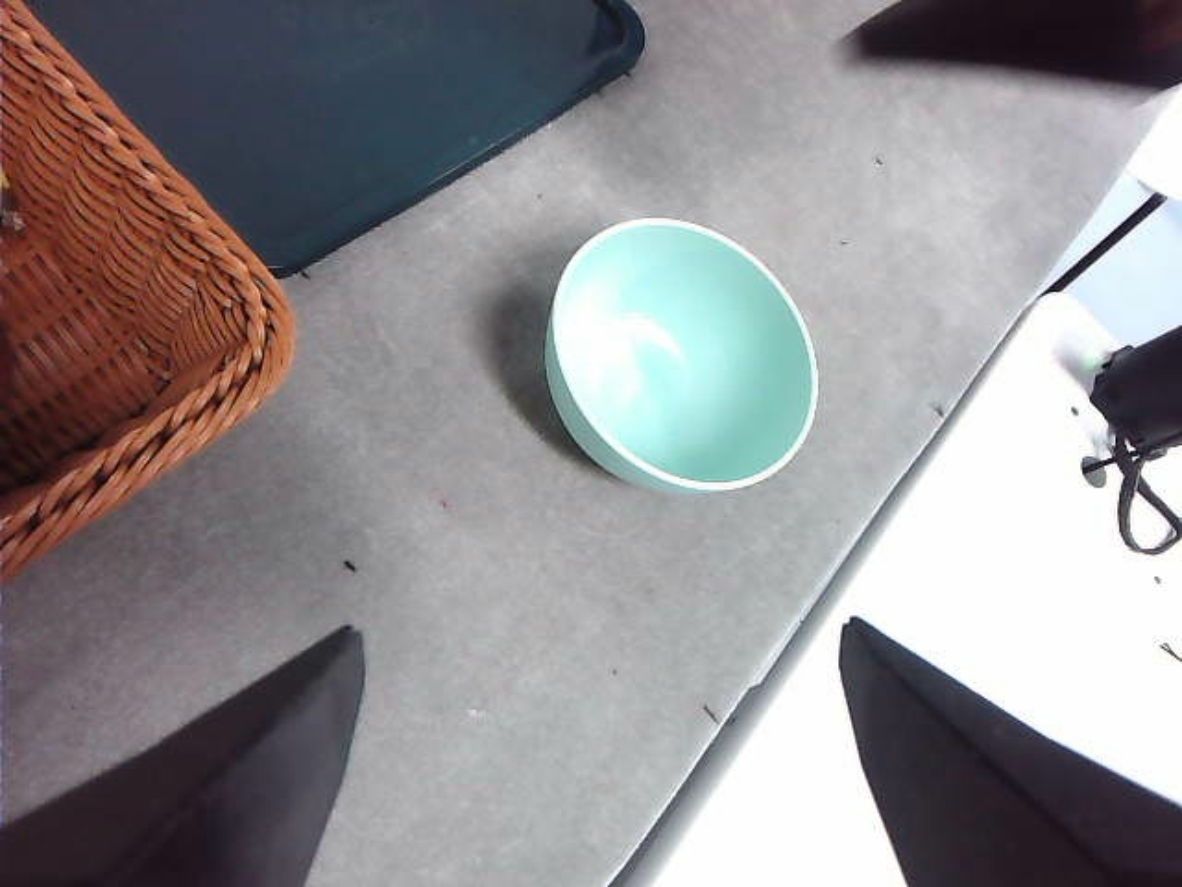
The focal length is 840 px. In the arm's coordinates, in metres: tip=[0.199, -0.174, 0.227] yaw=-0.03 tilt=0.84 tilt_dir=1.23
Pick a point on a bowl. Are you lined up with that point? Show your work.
Bowl: pixel (682, 353)
Going straight down, the gripper lands at: (423, 755)
Error right in the picture ≈ 0.105 m
Error up in the picture ≈ 0.181 m
Picture right, in the arm's axes = (cos(yaw), sin(yaw)) = (cos(-0.03), sin(-0.03)) = (1.000, -0.030)
Picture up, in the arm's axes = (-sin(yaw), cos(yaw)) = (0.030, 1.000)
Move = error right * picture right + error up * picture up = 0.105 * (1.000, -0.030) + 0.181 * (0.030, 1.000) = (0.110, 0.178) m
Goal = tip + move = (0.199, -0.174) + (0.110, 0.178) = (0.309, 0.004) m
Length of the move = sqrt(0.110^2 + 0.178^2) = 0.209 m
Lined up (within 0.02 m)? 0.209 >= 0.02, so no
